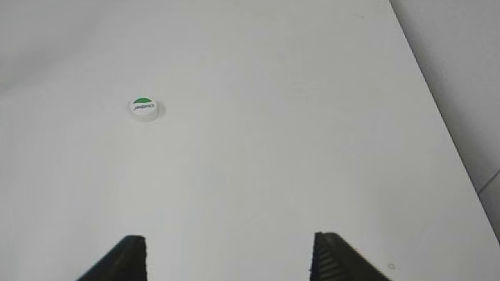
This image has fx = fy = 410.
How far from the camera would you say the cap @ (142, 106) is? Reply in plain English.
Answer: It's roughly 49.6 cm from the lens.
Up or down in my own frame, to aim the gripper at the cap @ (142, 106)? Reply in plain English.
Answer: It's down.
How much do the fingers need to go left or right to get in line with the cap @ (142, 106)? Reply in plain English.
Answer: My estimate is 10.1 cm to the left.
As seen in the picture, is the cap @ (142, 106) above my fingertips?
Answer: Yes.
